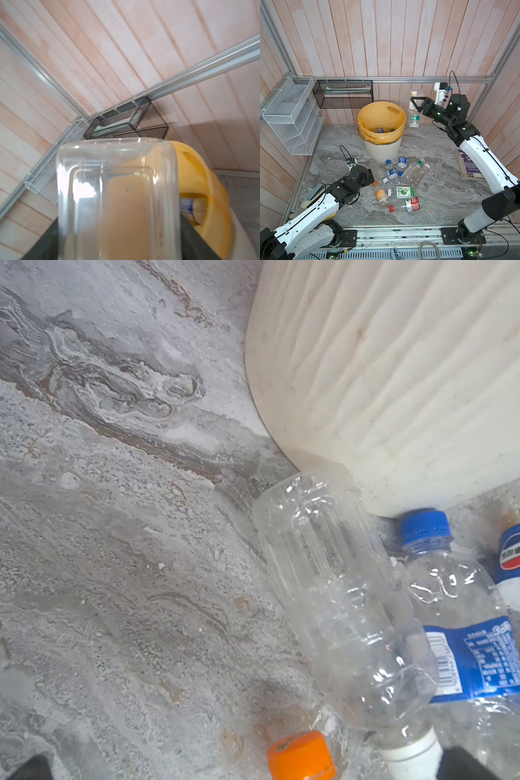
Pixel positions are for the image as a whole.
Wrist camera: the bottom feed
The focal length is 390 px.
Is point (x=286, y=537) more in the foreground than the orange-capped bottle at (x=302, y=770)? No.
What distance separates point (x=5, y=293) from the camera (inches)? 10.0 in.
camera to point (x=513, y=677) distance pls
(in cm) 21.7 cm.
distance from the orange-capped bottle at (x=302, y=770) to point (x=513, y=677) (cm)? 13.2 cm.
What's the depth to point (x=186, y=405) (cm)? 26.9 cm.
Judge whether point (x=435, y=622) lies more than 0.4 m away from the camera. No.
